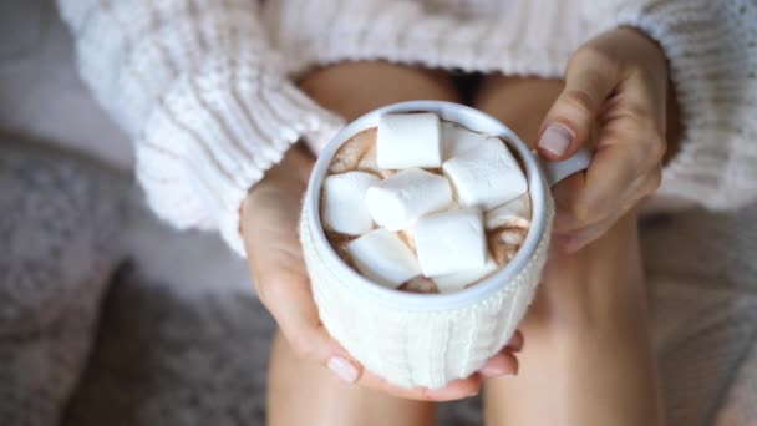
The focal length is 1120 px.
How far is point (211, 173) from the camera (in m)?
0.613
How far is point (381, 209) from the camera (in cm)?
44.2
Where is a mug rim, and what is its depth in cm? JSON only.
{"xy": [431, 298], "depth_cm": 42.9}
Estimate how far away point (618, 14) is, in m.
0.632
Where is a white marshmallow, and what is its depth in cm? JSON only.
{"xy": [407, 198], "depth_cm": 43.8}
